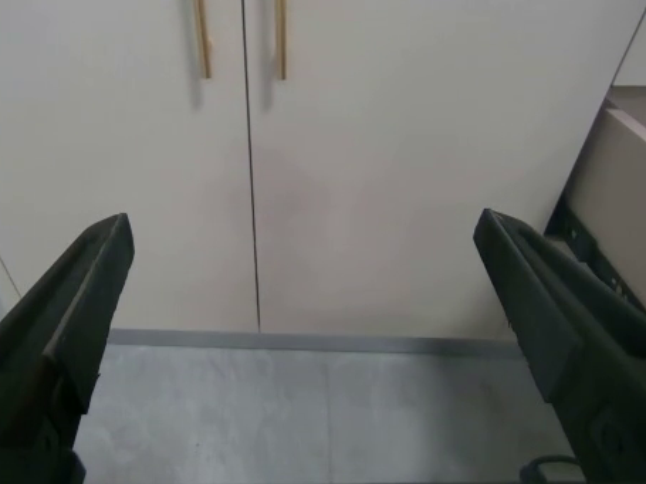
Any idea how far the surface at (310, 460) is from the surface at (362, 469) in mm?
86 millimetres
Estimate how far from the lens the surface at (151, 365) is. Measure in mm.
866 millimetres
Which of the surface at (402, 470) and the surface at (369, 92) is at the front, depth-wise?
the surface at (369, 92)
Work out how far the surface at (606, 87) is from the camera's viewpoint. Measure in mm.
558 millimetres
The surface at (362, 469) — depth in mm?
762 millimetres
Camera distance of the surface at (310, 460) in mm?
763 millimetres
